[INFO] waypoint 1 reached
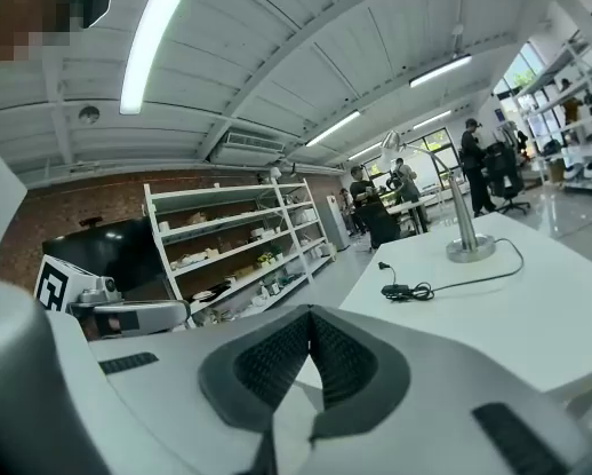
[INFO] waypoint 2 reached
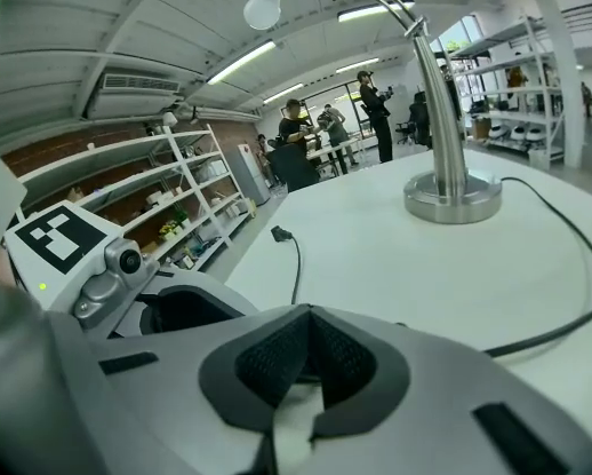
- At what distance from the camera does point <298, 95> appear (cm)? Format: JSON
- {"answer_cm": 422}
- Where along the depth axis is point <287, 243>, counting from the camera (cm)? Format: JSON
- {"answer_cm": 30}
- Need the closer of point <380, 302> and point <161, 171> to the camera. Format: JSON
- {"answer": "point <380, 302>"}
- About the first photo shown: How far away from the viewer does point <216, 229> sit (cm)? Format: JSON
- {"answer_cm": 262}
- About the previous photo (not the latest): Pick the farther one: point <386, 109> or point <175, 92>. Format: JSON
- {"answer": "point <386, 109>"}
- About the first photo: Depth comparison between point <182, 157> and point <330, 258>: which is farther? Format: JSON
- {"answer": "point <330, 258>"}
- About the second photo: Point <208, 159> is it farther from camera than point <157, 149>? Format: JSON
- {"answer": true}
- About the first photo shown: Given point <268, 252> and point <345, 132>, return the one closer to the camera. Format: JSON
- {"answer": "point <268, 252>"}
